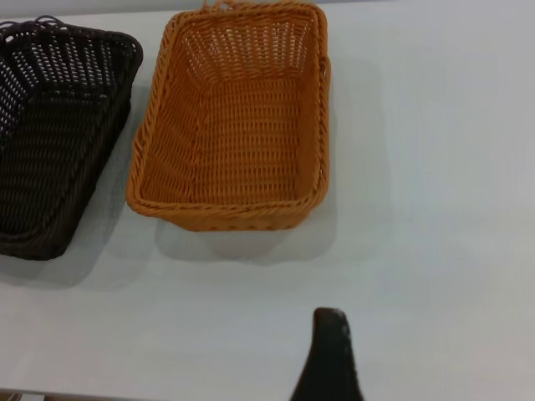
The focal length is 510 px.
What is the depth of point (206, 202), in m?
0.56
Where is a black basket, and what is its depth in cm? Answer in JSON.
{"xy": [59, 126], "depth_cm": 64.4}
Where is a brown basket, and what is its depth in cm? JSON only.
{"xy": [234, 116], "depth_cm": 61.7}
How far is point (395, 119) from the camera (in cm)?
59.2
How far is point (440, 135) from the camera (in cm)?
57.2
